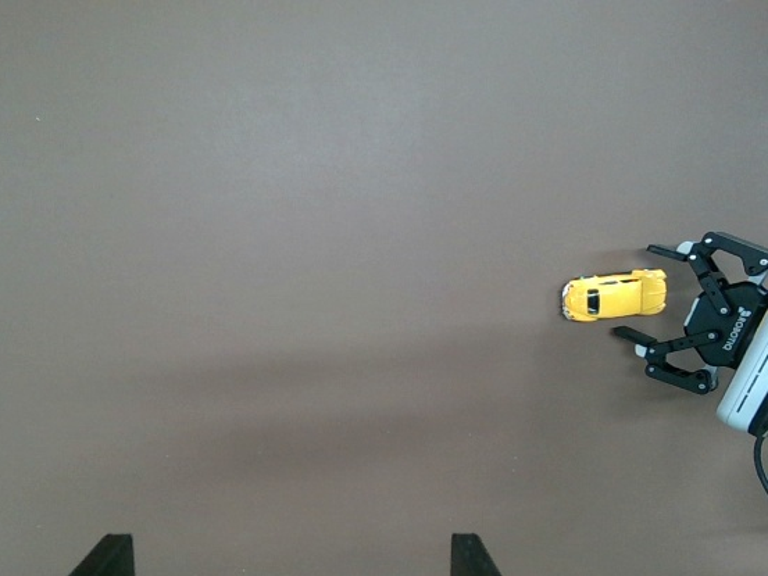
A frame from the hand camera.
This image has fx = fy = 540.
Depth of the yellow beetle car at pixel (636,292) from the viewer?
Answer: 54.6 cm
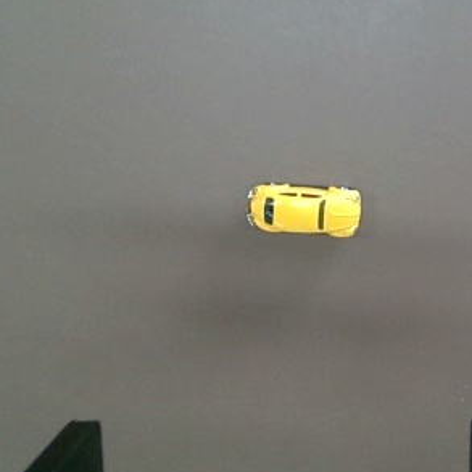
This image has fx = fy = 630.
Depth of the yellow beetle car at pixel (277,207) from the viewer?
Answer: 58.8 cm
